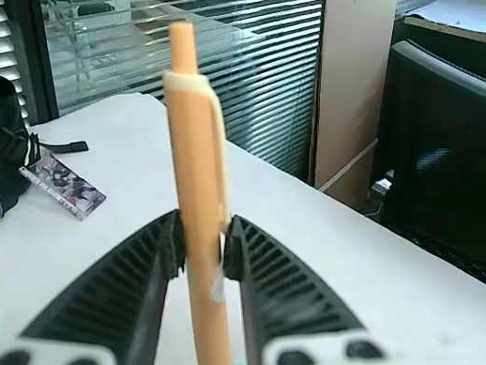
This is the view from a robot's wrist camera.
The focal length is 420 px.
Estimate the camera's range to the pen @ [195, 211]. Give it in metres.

In this image, the depth of the pen @ [195, 211] is roughly 0.128 metres.

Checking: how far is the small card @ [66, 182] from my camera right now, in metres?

The small card @ [66, 182] sits 0.530 metres from the camera.

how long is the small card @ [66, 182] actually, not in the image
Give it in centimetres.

A ruler laid along the small card @ [66, 182] would read about 9.3 centimetres.

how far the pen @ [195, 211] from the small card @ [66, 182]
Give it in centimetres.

From the pen @ [195, 211] to the small card @ [66, 182] it is 44.4 centimetres.

